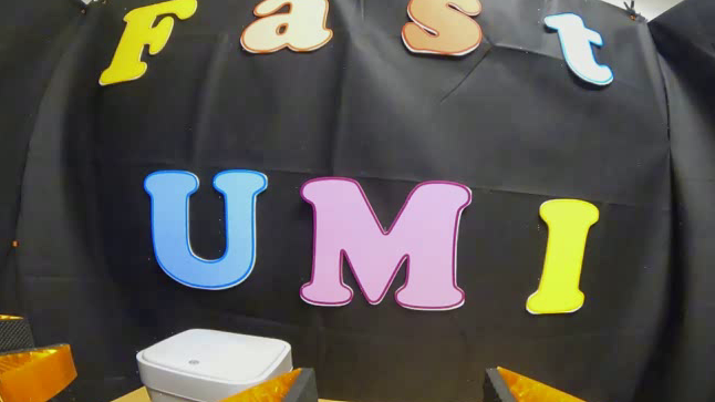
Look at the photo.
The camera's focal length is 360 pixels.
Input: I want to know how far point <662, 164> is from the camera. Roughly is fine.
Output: About 0.67 m from the camera.
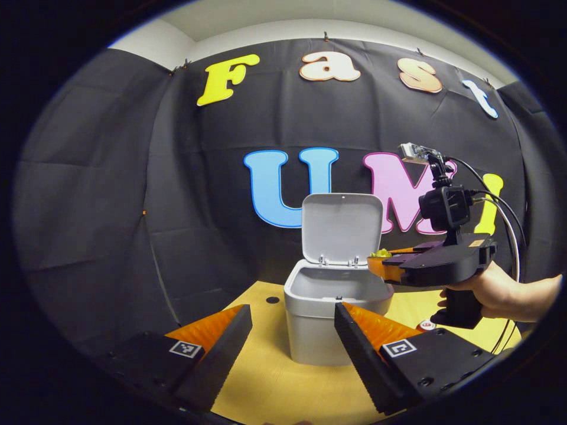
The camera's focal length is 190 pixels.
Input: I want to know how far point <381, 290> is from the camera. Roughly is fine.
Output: About 0.34 m from the camera.
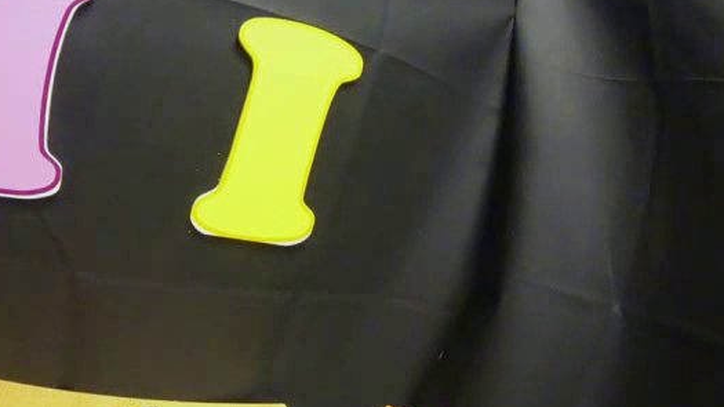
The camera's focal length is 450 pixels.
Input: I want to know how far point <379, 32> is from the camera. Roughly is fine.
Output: About 0.54 m from the camera.
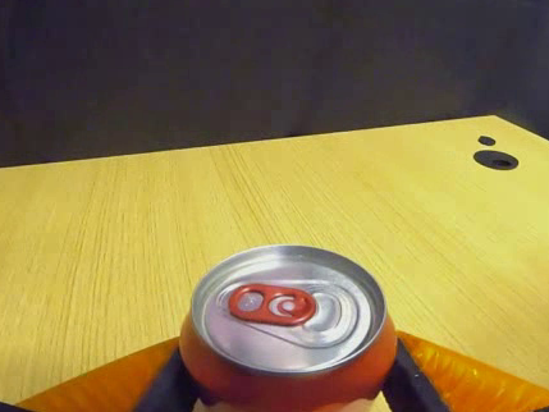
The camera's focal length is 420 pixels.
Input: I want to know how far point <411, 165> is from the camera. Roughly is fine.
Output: About 0.45 m from the camera.
